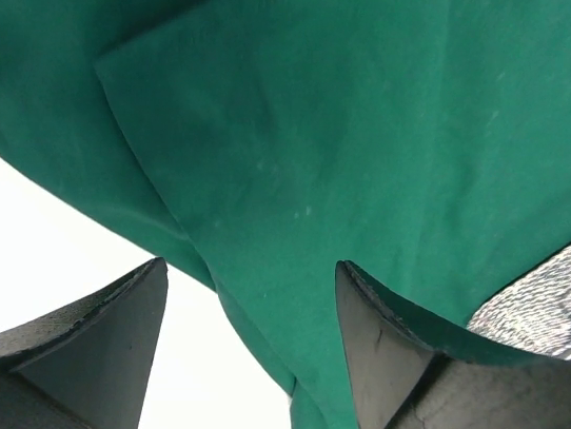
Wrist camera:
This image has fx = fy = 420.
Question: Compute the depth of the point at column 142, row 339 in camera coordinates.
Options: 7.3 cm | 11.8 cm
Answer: 11.8 cm

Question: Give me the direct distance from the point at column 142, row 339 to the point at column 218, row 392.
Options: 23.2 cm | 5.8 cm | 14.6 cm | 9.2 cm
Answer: 23.2 cm

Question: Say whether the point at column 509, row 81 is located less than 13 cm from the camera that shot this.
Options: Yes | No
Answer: No

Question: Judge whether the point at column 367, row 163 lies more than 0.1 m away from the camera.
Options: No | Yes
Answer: Yes

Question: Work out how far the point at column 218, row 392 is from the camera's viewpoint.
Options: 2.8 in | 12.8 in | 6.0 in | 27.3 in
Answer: 12.8 in

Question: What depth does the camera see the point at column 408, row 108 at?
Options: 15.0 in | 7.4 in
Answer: 7.4 in

